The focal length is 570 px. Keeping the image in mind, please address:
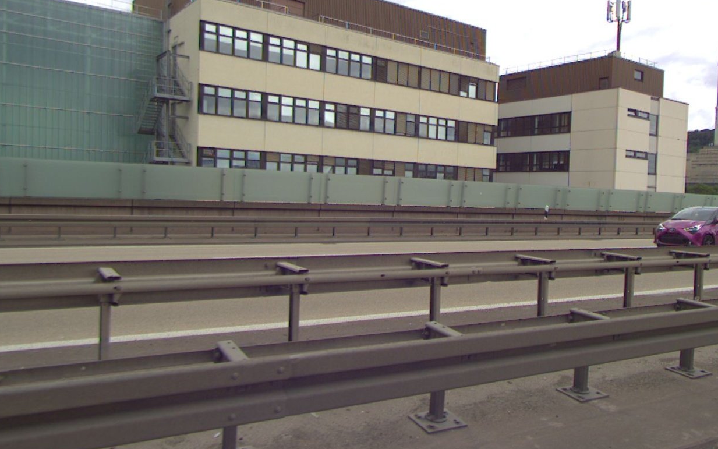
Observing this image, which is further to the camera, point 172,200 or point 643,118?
point 643,118

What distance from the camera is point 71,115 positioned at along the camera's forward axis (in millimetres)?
43343

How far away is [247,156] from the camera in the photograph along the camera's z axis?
42959mm

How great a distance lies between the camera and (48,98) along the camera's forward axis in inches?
1667

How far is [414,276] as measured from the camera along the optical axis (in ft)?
17.7

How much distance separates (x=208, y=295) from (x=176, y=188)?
556 inches

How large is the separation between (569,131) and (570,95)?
12.3 ft

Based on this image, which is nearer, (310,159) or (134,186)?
(134,186)

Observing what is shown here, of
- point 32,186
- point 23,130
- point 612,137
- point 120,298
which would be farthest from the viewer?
point 612,137

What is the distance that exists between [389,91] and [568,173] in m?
23.6

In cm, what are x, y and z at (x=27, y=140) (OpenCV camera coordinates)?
(-2346, -579, 4185)

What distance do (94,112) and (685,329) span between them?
46569mm

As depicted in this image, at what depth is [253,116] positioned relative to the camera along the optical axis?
140ft

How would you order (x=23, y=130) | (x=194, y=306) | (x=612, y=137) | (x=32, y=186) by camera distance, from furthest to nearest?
(x=612, y=137), (x=23, y=130), (x=32, y=186), (x=194, y=306)

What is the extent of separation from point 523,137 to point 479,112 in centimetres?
1193

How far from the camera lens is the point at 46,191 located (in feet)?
53.7

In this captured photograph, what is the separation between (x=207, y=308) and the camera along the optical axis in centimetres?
657

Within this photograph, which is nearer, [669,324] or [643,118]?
[669,324]

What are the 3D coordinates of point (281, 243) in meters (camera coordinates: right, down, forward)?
(-2.14, 0.49, 16.13)

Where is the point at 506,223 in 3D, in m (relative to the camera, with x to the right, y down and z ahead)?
(6.35, -0.03, 24.24)

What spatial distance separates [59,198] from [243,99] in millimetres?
35018

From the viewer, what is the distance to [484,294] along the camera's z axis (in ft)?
25.2

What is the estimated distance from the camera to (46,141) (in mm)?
42513
